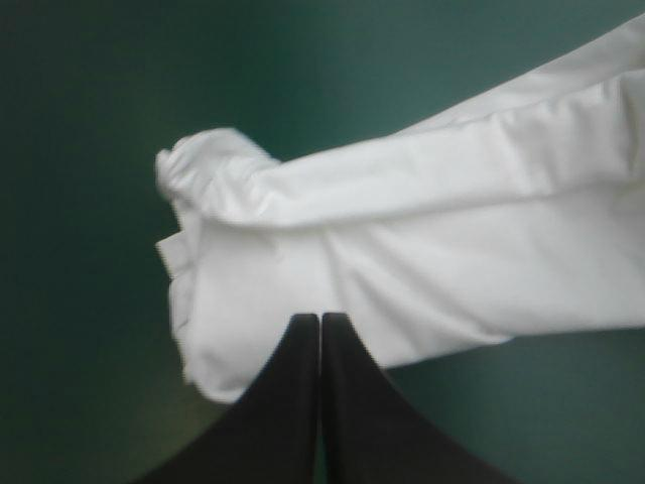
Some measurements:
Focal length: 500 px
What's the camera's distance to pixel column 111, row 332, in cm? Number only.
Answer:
31.1
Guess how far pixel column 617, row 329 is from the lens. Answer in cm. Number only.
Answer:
25.2
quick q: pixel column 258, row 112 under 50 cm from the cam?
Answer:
yep
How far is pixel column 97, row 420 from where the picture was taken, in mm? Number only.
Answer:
304
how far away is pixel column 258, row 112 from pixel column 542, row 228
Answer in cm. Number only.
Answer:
18.0
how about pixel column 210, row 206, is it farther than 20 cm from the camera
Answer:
yep
